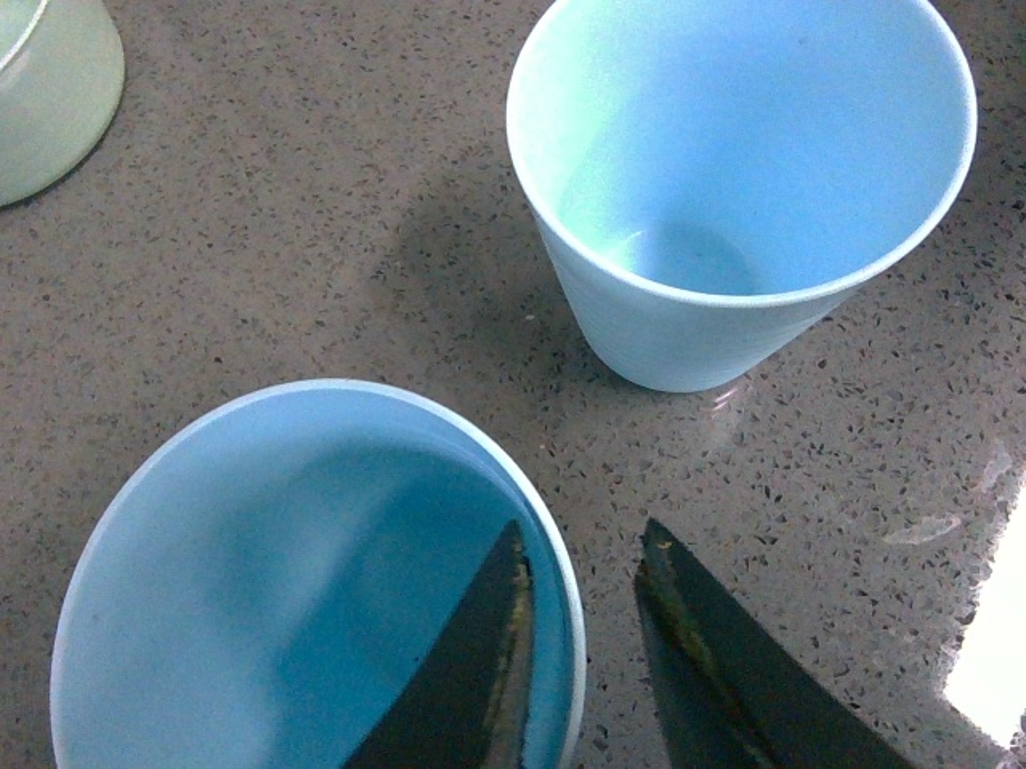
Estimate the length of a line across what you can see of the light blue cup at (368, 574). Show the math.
Physical size: about 7.0 cm
Opposite edges: (74, 574), (573, 574)
Size in the image = 573 - 74 = 499 px
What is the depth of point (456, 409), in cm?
18.4
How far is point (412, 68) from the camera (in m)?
0.221
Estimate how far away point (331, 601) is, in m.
0.155
